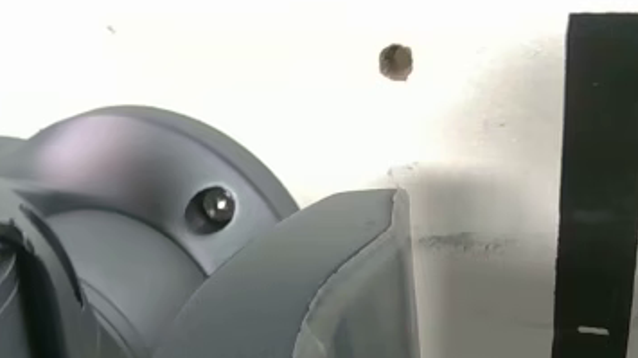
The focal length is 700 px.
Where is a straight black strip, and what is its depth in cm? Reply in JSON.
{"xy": [610, 63], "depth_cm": 15.9}
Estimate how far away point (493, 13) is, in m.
0.16
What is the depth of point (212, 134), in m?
0.18
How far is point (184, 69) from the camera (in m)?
0.18
